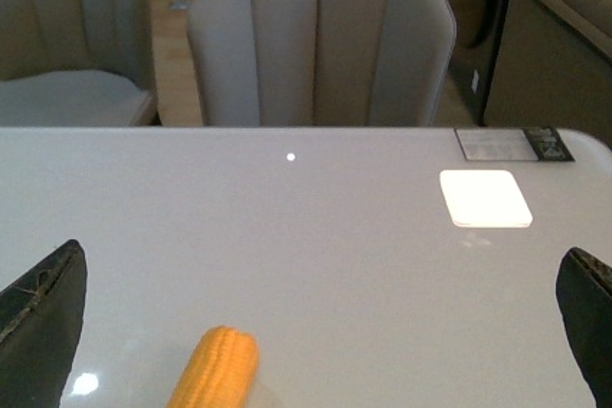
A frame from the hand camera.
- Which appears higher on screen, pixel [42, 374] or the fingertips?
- the fingertips
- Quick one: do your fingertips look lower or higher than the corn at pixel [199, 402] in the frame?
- higher
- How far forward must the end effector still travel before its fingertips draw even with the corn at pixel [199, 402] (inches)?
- 6.6 in
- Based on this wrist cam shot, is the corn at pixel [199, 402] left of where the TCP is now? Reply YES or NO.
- YES
